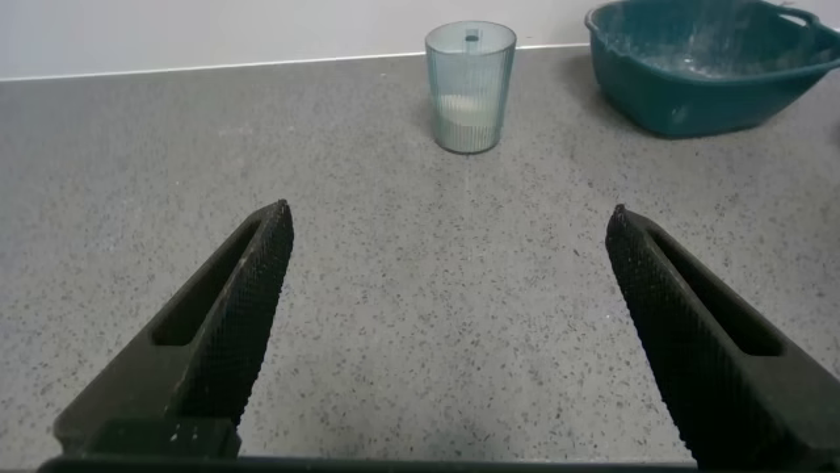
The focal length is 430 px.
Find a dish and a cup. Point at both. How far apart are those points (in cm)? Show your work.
Dish: pixel (710, 59), depth ≈ 51.0 cm
Cup: pixel (469, 87), depth ≈ 38.4 cm
Gap across the image ≈ 32.1 cm
Depth gap = 51.0 − 38.4 = 12.6 cm
Total distance = √(gap across the image² + depth gap²) = √(32.1² + 12.6²) = 34.5 cm
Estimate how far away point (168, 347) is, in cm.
7.3
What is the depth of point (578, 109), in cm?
49.2
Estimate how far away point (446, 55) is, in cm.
36.9
